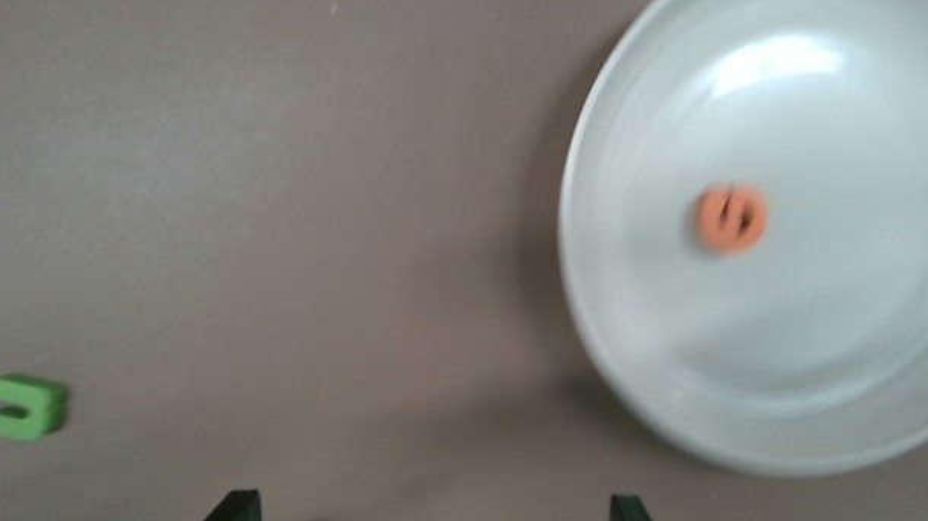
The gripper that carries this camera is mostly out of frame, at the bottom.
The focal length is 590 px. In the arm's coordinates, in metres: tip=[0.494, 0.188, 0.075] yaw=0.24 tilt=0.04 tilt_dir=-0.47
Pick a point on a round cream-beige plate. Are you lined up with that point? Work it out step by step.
Round cream-beige plate: at (843, 382)
Where the gripper would land: (445, 408)
Offset right in the image ≈ 0.167 m
Offset up in the image ≈ 0.008 m
Image right, in the arm's axes = (cos(yaw), sin(yaw)) = (cos(0.24), sin(0.24)) = (0.971, 0.238)
Image up, in the arm's axes = (-sin(yaw), cos(yaw)) = (-0.238, 0.971)
Move = offset right × image right + offset up × image up = 0.167 × (0.971, 0.238) + 0.008 × (-0.238, 0.971) = (0.160, 0.048) m
New position = tip + move = (0.494, 0.188) + (0.160, 0.048) = (0.654, 0.236) m
Length of the move = √(0.160² + 0.048²) = 0.167 m
Lined up (within 0.02 m)? 0.167 ≥ 0.02, so no
